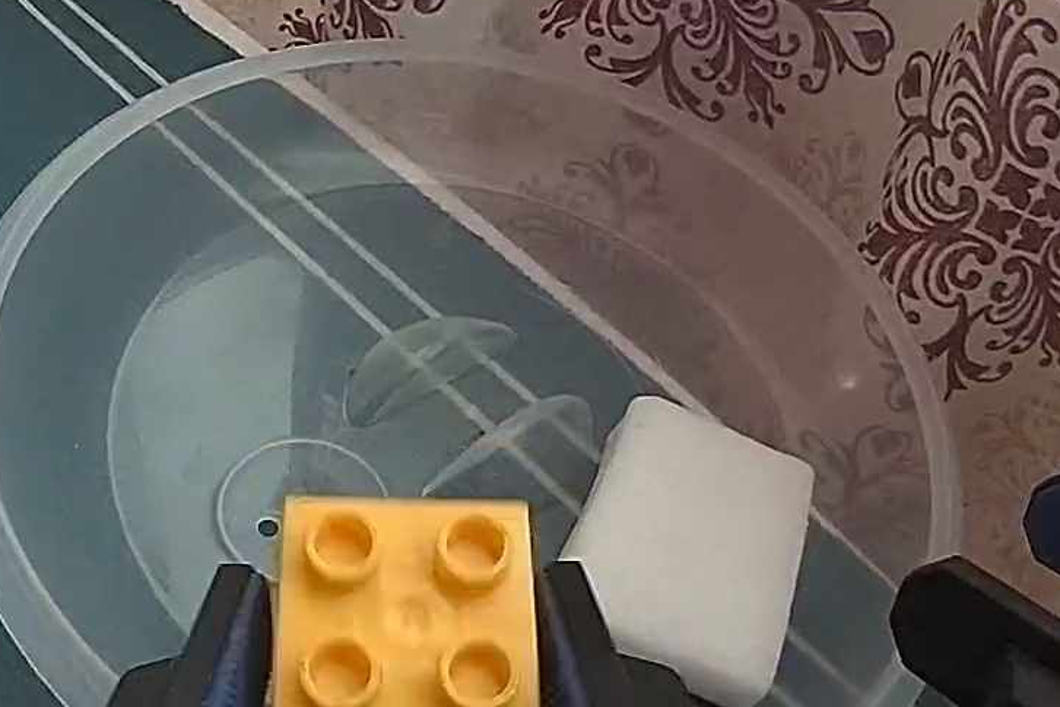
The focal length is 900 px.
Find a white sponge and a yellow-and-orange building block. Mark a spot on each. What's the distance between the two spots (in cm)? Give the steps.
White sponge: pixel (688, 538), depth ≈ 16.3 cm
Yellow-and-orange building block: pixel (403, 623), depth ≈ 9.3 cm
Difference in the image plane ≈ 5.4 cm
Depth difference = 16.3 − 9.3 = 7.0 cm
Total distance = √(difference in the image plane² + depth difference²) = √(5.4² + 7.0²) = 8.8 cm
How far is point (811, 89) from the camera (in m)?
0.257
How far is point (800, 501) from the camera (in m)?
0.169
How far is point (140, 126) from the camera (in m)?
0.217
